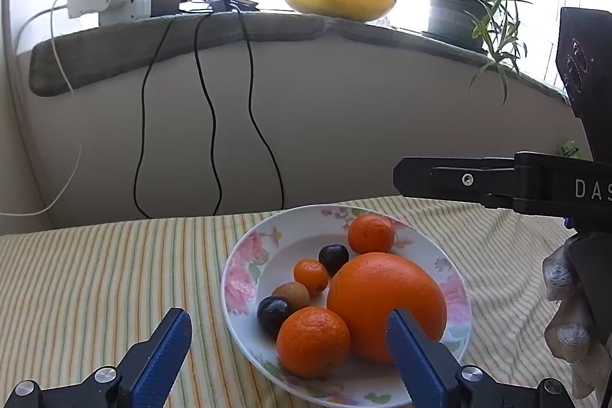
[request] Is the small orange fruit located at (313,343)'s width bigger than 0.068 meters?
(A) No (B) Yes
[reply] (A) No
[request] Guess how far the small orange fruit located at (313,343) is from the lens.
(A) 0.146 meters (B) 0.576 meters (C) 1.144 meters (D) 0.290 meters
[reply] (A) 0.146 meters
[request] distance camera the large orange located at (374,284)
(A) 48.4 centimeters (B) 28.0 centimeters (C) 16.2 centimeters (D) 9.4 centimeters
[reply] (C) 16.2 centimeters
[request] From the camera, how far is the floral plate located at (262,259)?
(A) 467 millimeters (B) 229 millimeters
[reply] (B) 229 millimeters
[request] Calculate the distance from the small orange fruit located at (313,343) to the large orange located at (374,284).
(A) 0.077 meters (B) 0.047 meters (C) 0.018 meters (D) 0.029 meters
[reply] (B) 0.047 meters
